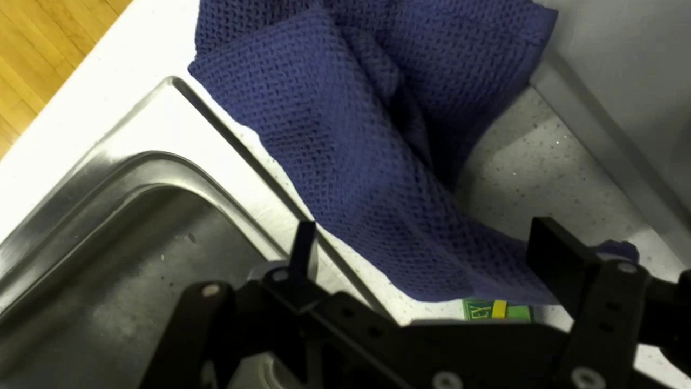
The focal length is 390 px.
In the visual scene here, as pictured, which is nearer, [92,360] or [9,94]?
[92,360]

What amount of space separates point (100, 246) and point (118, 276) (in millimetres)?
86

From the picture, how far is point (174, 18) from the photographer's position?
0.23 m

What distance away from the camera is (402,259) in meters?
0.20

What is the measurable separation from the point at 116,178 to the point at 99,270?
0.841 ft

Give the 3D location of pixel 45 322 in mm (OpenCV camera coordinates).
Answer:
(-349, 153, 453)

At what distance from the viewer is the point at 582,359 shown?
73 millimetres

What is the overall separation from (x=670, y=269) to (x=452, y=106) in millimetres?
170

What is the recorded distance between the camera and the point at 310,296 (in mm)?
101

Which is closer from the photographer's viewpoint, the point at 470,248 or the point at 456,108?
the point at 470,248

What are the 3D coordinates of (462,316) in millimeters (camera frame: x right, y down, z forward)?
(78, 87, 270)

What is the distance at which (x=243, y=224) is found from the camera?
276 millimetres

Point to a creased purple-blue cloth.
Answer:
(334, 135)

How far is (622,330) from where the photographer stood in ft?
0.27

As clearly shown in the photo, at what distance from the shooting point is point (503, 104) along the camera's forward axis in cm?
20.0

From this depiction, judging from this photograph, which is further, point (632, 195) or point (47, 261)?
point (47, 261)

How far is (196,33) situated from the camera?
0.689 feet

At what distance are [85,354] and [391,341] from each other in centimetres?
59.6
